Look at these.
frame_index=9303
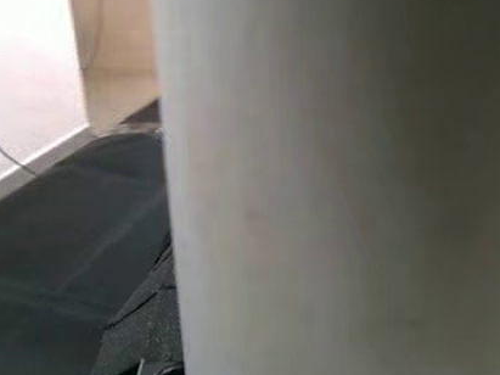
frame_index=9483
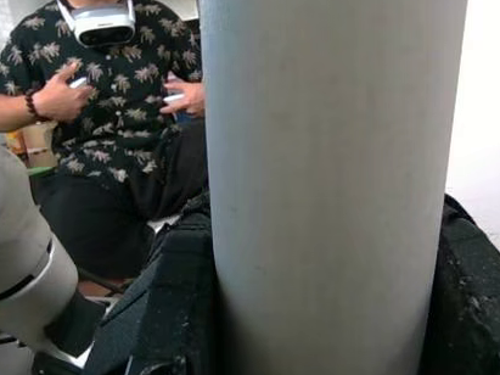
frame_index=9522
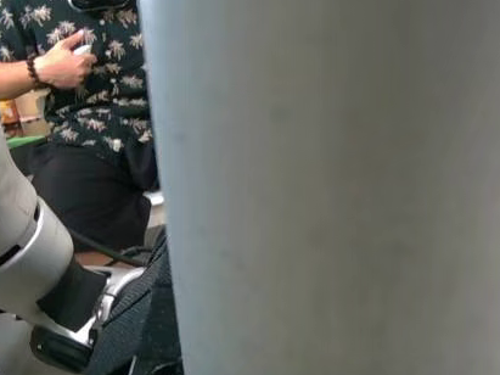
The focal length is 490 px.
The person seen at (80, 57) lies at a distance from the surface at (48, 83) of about 8.5 centimeters.
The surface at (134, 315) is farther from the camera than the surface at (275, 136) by 2.2 centimeters.
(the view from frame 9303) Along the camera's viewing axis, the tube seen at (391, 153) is 4.2 centimeters out.
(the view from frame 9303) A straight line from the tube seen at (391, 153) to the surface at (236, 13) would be 1.8 centimeters long.
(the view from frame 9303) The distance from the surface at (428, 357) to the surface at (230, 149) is 3.0 centimeters.
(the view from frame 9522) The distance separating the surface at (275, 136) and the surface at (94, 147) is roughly 109.4 centimeters.
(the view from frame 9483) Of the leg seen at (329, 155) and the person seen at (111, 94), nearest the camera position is the leg.
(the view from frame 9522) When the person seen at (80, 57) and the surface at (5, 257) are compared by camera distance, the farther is the person seen at (80, 57).
